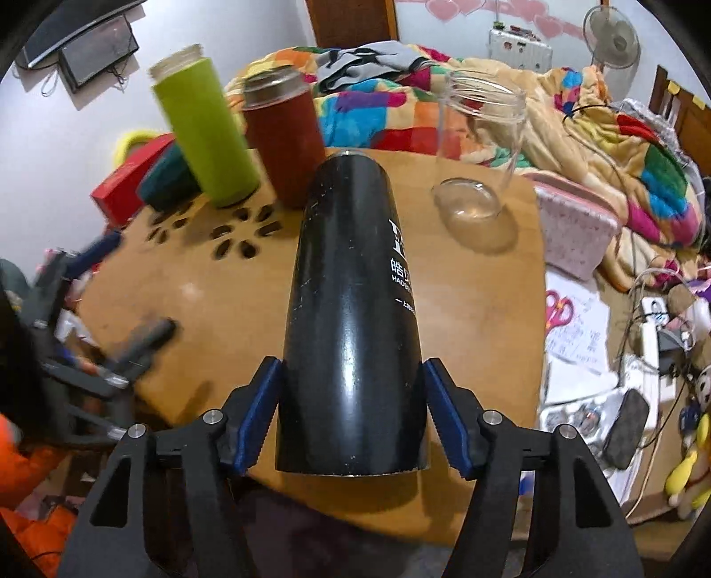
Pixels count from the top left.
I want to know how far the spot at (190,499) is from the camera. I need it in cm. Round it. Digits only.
4

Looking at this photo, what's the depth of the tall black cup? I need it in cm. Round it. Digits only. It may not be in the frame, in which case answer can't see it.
11

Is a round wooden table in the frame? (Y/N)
Y

